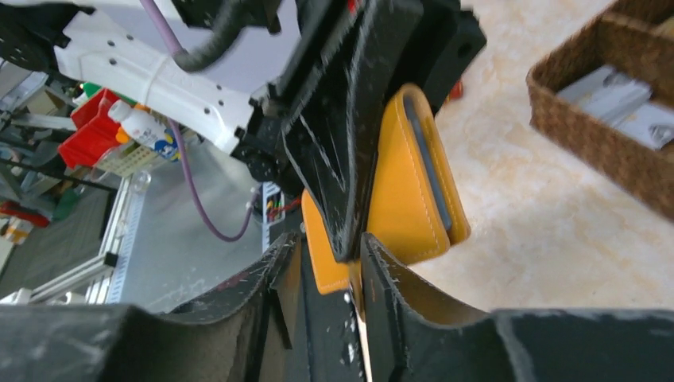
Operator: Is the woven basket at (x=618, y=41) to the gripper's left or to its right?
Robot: right
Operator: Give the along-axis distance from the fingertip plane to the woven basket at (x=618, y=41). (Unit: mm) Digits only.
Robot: 247
